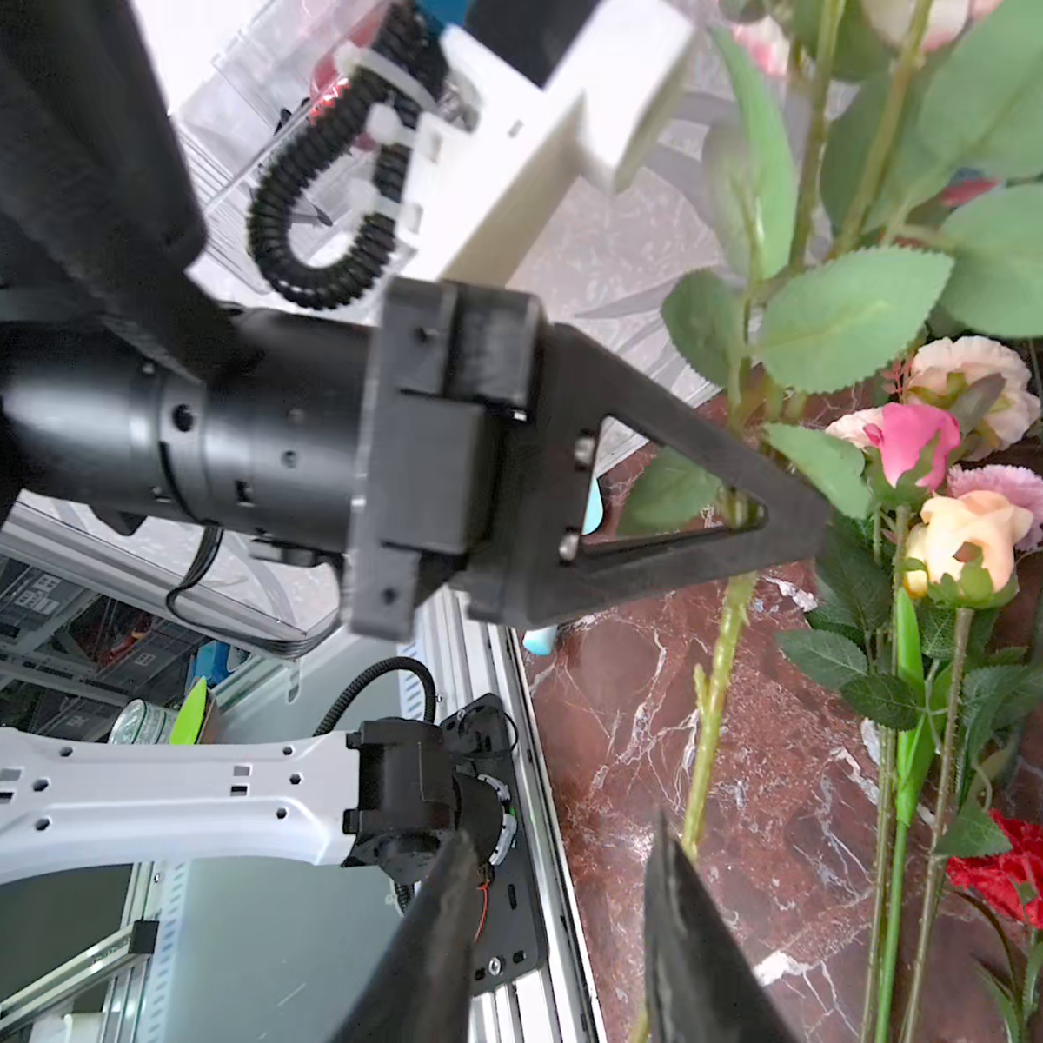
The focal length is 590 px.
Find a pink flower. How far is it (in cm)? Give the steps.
Location: (896, 428)
Edge pixels: (889, 483), (897, 403)
Span in the image = √((897 - 889)² + (483 - 403)²) = 80 px
True span ≈ 4.8 cm
Depth = focal length × true span / span in the image = 590 × 4.8 / 80 = 35.4 cm
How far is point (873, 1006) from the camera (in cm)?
30.1
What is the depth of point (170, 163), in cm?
11.5
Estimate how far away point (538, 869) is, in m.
0.437
